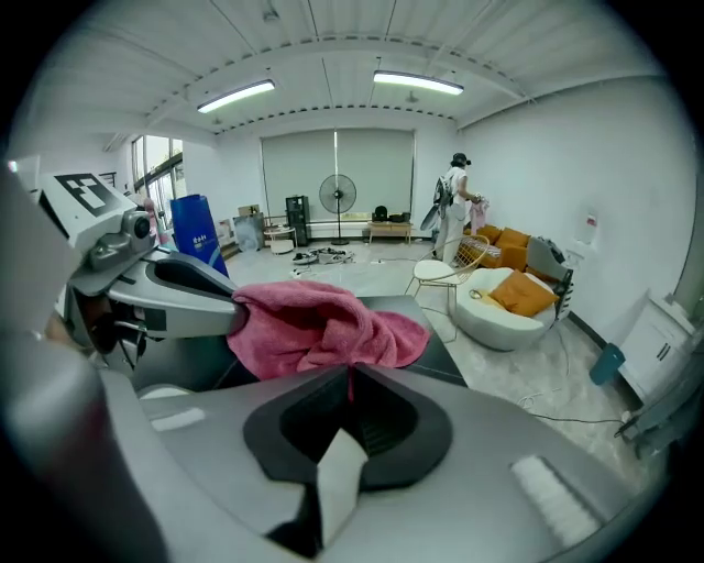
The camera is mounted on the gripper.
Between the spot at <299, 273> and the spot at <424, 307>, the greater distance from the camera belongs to the spot at <299, 273>.
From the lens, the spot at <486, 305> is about 117 cm away.
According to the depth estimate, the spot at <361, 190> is 368 cm from the camera.
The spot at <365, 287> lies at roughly 195 cm from the camera.
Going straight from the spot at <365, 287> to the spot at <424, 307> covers 70 cm.
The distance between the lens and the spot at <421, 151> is 307 cm.
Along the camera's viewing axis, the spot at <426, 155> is 311 cm out.
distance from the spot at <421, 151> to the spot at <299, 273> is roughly 379 cm
